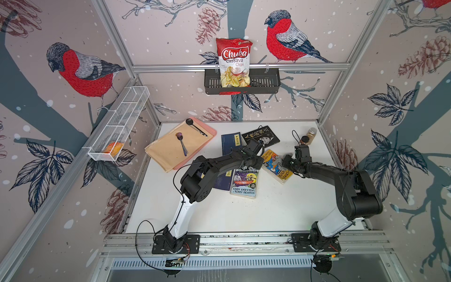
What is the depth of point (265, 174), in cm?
96.2
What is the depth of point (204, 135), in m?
1.139
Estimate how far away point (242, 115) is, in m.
1.250
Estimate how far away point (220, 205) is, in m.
0.861
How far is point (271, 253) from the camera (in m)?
0.728
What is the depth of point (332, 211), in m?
0.573
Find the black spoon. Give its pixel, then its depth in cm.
(189, 121), 122.0 cm
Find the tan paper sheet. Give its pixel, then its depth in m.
(167, 151), 1.068 m
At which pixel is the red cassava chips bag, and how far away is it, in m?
(235, 61), 0.830 m
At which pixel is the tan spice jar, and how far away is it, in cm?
(311, 133), 103.2 cm
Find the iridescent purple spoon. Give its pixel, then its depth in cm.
(179, 135), 114.6 cm
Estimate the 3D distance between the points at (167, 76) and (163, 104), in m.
0.224
